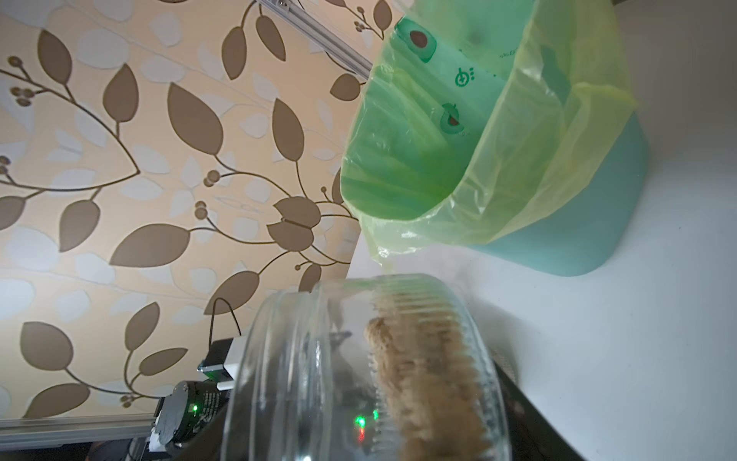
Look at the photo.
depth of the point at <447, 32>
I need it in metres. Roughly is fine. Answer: 0.26
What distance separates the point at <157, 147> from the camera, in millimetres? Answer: 588
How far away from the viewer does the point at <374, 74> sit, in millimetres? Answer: 305
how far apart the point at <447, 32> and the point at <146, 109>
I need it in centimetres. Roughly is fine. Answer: 66
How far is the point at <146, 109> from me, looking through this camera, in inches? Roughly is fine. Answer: 22
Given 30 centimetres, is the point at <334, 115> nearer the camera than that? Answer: No
